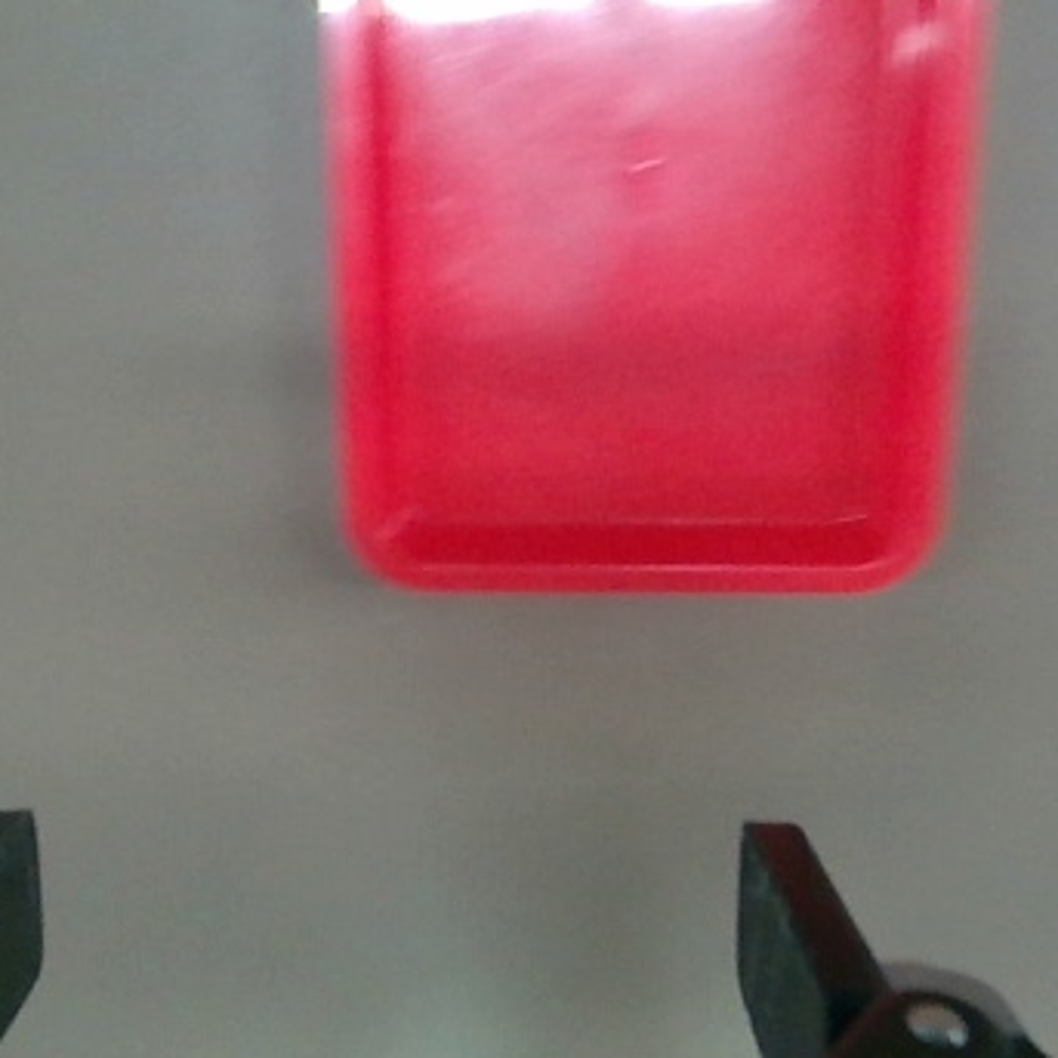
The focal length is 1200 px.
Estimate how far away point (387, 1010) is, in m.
0.63
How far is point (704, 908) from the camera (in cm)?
61.0
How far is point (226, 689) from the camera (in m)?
0.59
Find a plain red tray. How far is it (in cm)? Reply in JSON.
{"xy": [661, 35], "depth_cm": 50.7}
